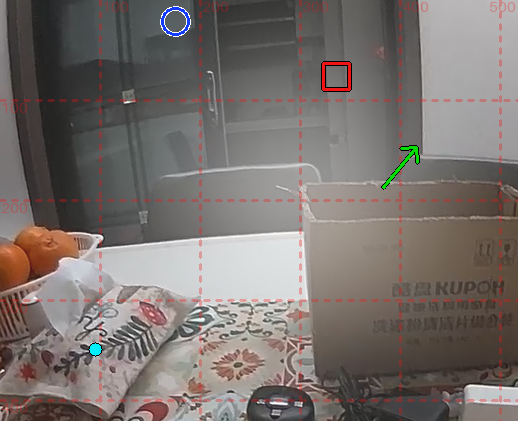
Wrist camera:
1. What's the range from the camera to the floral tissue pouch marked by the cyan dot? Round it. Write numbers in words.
Thirty-eight centimetres.
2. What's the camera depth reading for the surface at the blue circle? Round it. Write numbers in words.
One hundred sixty-six centimetres.
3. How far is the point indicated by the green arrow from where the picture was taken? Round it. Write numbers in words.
One hundred fifty-eight centimetres.
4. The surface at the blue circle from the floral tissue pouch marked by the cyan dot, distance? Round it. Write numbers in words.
One hundred fifty-six centimetres.
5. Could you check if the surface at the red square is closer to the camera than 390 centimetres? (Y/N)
Y.
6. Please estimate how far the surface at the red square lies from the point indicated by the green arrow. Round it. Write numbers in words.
Forty-five centimetres.
